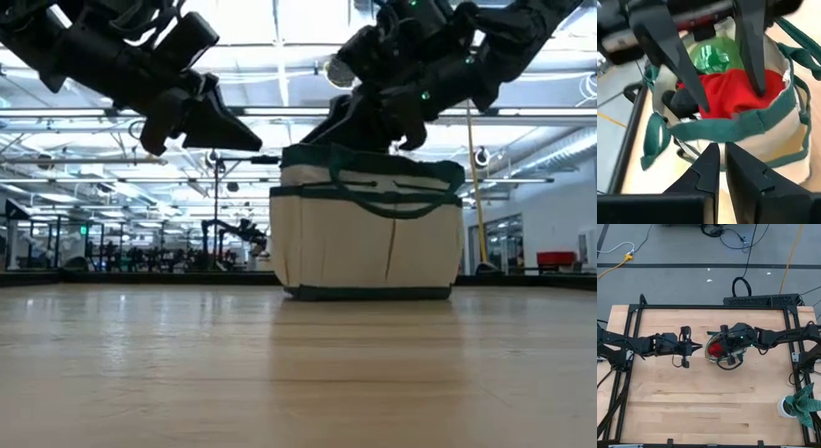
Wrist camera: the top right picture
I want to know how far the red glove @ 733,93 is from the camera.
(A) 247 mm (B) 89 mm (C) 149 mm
C
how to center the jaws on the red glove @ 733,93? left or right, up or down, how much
14 mm right, 19 mm up
